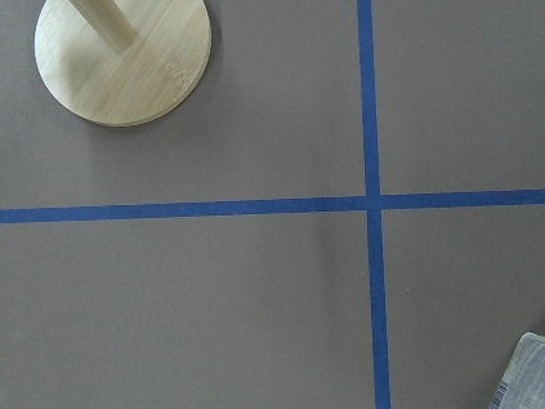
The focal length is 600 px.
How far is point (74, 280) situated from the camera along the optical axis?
417mm

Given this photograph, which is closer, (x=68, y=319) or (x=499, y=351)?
(x=499, y=351)

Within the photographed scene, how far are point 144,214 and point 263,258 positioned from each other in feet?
0.291

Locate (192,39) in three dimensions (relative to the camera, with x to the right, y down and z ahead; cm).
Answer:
(-5.6, -11.5, 42.1)

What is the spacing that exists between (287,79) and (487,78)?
0.138m

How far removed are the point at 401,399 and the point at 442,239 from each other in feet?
0.357

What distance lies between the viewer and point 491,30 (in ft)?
1.372

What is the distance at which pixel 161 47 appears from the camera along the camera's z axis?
1.382ft

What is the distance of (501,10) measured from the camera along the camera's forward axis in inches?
16.51

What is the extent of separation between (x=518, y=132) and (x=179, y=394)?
0.289 meters

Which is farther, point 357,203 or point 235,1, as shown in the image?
point 235,1

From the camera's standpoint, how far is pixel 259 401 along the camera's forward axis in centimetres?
39.5

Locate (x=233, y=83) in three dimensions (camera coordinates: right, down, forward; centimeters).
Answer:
(-2.7, -8.6, 42.7)

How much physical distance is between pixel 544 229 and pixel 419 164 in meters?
0.092

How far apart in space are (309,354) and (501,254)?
0.144 meters

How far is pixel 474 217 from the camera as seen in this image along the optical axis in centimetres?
40.1

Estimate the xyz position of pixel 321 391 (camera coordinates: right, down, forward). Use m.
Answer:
(0.032, 0.124, 0.393)

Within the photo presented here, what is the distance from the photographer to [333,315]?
0.400 metres

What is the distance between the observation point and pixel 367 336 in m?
0.396

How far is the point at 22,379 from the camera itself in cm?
41.0
